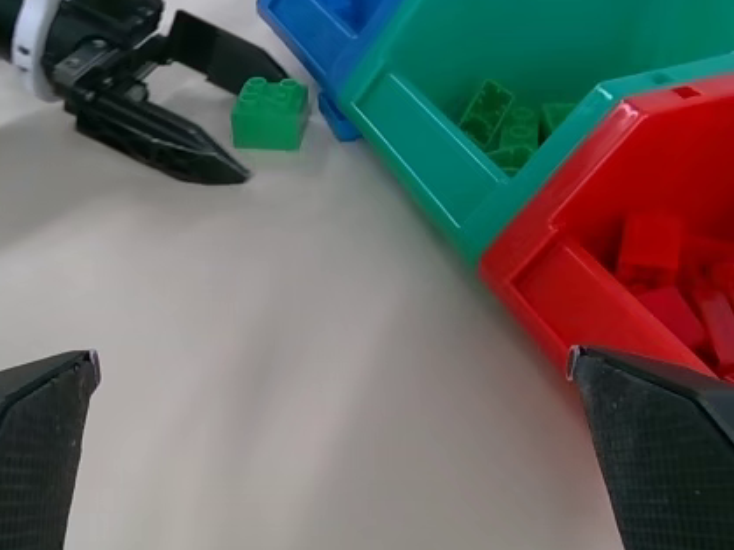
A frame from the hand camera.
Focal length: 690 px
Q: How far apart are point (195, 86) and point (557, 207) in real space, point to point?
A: 242 mm
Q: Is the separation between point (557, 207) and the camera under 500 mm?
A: yes
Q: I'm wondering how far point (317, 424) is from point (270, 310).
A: 57 mm
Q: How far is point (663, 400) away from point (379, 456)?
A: 142 mm
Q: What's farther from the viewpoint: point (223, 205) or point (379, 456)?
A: point (223, 205)
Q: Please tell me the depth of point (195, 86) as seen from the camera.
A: 387 mm
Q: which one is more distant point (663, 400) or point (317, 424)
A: point (317, 424)
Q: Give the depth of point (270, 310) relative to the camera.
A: 263 mm
